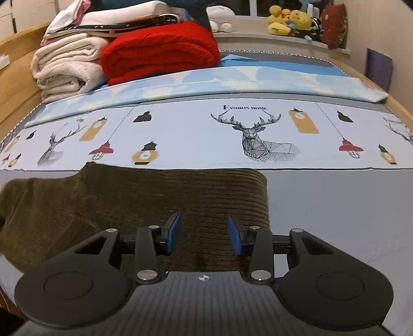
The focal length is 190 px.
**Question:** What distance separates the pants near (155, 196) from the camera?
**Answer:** 26.0cm.

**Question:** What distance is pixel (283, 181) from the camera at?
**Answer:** 32.4cm.

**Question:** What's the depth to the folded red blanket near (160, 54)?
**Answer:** 72.5cm.

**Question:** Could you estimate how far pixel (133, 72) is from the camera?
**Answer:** 79.3cm.

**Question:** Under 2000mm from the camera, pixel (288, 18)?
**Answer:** Yes.

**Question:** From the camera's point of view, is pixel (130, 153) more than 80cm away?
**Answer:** No.

